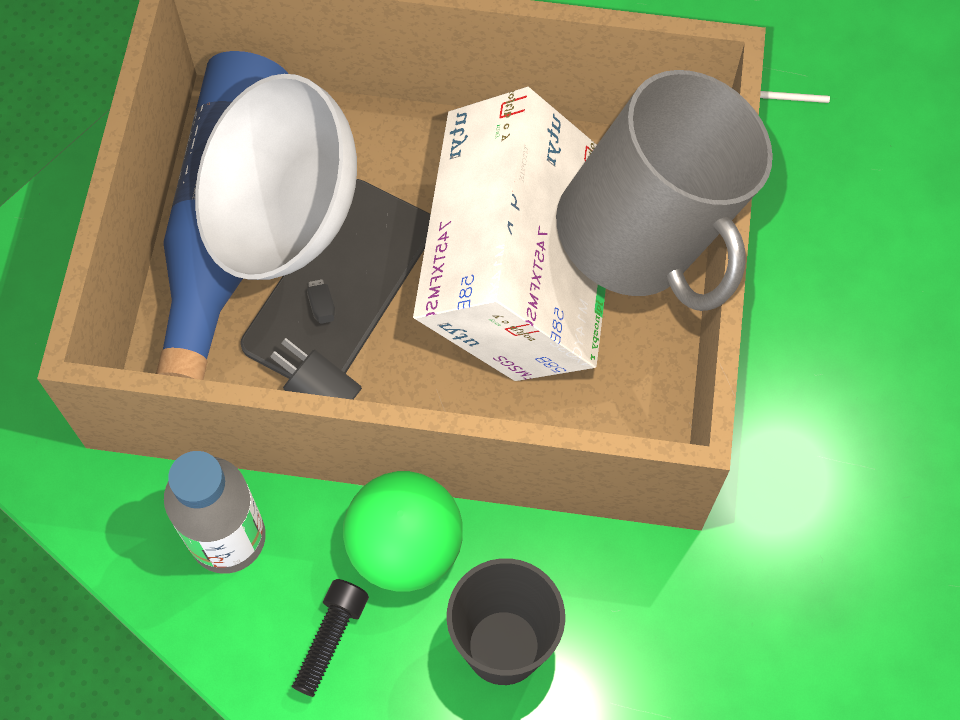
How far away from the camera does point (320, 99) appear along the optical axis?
956 millimetres

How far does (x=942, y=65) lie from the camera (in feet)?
3.65

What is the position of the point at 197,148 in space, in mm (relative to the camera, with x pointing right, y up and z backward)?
(-187, 140, -1020)

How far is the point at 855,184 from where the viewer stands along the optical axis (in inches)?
42.36

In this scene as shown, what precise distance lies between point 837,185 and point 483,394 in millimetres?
293

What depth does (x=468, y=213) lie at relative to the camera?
3.113ft

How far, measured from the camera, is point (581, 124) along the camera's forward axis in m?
1.09

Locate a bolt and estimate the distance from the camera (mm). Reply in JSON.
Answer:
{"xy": [329, 633], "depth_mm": 934}

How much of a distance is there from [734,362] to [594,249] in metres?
0.11

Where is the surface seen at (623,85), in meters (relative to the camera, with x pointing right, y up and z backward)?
(0.097, 0.186, -1.043)

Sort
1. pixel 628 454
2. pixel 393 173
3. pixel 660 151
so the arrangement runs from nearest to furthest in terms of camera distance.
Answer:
pixel 628 454, pixel 660 151, pixel 393 173

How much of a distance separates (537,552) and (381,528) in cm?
11.8

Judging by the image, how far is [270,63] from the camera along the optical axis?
3.435 feet

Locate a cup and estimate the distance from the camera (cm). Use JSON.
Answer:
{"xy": [505, 619], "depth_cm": 95.3}

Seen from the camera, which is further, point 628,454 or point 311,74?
point 311,74

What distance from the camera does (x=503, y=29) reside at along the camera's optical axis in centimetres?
100.3

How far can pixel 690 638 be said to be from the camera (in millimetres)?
952

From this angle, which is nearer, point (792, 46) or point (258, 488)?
point (258, 488)

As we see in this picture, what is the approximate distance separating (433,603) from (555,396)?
0.16 metres
